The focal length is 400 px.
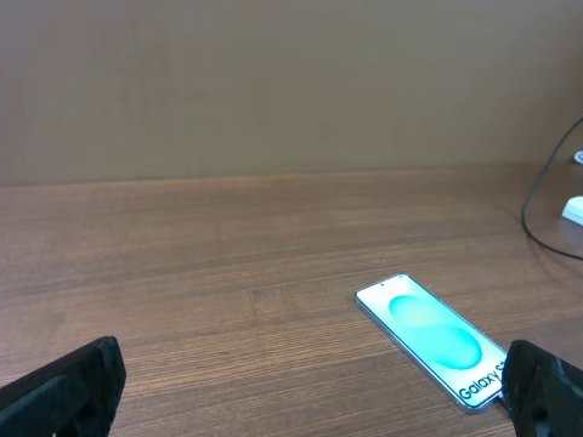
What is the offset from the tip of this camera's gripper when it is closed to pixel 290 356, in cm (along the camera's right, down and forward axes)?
(-0.6, 7.8, 22.4)

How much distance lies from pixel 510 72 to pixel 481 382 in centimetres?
57.1

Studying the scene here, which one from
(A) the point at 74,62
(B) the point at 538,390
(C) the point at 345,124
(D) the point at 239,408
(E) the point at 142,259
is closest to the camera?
(B) the point at 538,390

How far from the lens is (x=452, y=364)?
0.304 m

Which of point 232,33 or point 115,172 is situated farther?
point 115,172

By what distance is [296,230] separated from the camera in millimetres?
492

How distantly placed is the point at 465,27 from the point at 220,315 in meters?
0.560

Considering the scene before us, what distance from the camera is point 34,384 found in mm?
70

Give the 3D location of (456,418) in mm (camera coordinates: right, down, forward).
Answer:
(118, 144, 272)

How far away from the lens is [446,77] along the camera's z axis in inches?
24.65

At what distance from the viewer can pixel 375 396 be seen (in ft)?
0.942

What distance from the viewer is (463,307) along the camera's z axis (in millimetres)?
376

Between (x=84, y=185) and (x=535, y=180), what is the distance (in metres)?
0.741

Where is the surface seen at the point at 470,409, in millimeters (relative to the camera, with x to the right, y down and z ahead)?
(130, 139, 274)

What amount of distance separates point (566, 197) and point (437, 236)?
30.7 cm

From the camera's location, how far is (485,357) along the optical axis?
31.0 centimetres

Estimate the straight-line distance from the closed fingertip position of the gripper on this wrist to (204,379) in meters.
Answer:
0.231

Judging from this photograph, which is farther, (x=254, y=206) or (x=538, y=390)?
(x=254, y=206)

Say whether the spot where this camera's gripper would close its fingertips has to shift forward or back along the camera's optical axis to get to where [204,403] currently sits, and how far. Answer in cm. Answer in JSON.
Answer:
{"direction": "forward", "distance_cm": 18.6}

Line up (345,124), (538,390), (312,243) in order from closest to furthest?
1. (538,390)
2. (312,243)
3. (345,124)

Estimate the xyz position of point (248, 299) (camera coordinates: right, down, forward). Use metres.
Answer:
(-0.040, 0.077, 0.378)

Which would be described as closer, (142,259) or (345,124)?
(142,259)

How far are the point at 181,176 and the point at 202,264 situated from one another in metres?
0.228

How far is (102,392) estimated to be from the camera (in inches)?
3.48

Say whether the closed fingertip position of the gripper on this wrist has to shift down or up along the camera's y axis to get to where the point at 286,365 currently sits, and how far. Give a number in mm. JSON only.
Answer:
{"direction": "down", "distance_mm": 82}

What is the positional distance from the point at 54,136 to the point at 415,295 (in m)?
0.501

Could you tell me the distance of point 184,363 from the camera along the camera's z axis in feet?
1.020
